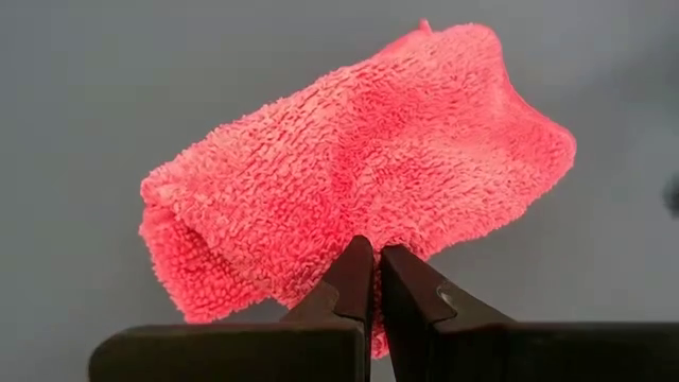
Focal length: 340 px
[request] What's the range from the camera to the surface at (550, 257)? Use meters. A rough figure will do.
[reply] 0.19 meters
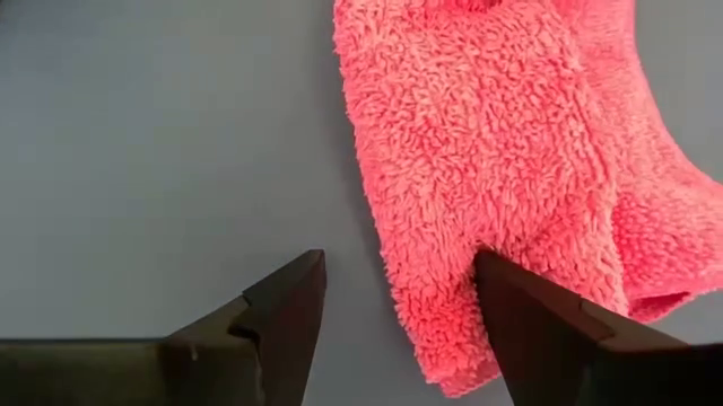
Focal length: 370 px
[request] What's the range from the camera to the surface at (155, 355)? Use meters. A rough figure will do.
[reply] 0.03 meters
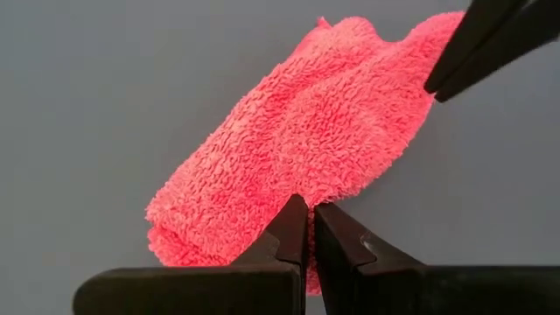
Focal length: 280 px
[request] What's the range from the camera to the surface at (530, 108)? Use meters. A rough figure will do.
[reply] 0.20 meters
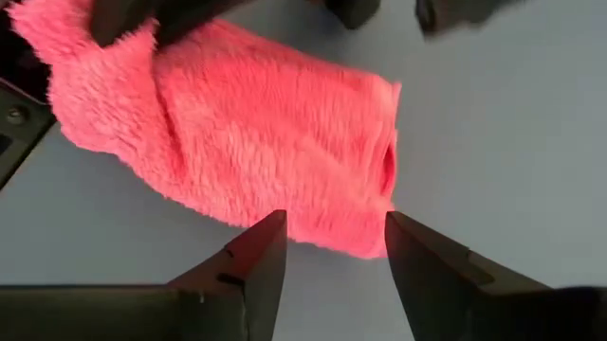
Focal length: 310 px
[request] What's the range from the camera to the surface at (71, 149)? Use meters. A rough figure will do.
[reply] 0.14 meters
